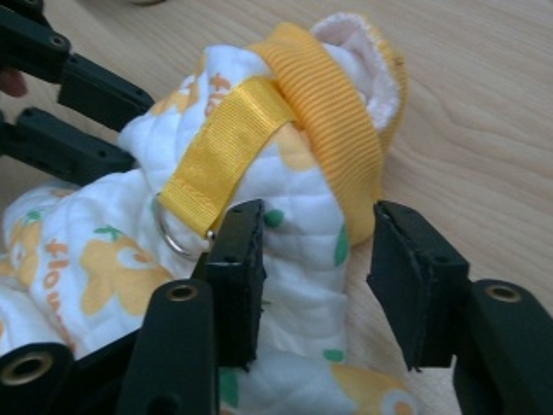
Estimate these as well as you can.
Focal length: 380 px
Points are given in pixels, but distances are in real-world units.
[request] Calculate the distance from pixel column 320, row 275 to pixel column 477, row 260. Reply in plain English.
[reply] Around 2.6 inches, point to point.
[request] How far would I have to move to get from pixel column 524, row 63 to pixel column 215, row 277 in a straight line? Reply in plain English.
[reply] I get 7.8 inches.
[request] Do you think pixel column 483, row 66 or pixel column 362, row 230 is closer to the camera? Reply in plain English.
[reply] Closer: pixel column 362, row 230
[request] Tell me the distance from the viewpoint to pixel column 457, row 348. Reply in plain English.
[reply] Estimated at 2.8 inches.
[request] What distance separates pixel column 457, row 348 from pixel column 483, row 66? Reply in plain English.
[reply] My estimate is 6.6 inches.
